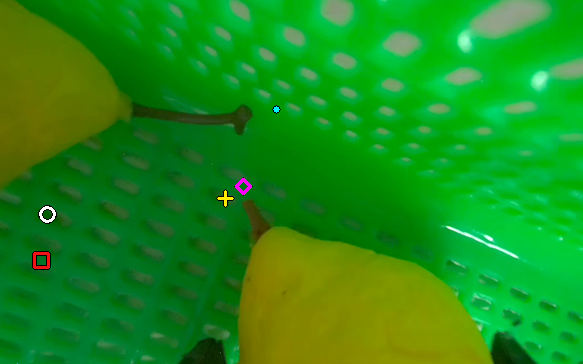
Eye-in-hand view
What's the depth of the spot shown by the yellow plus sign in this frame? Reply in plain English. Looks like 105 millimeters.
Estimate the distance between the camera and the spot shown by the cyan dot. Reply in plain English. Maybe 90 millimeters.
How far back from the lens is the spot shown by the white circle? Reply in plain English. Maybe 105 millimeters.
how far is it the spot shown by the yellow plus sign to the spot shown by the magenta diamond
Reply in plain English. Roughly 6 millimeters.
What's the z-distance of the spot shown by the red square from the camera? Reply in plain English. It's roughly 107 millimeters from the lens.
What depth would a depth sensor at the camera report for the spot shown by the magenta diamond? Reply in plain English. About 104 millimeters.
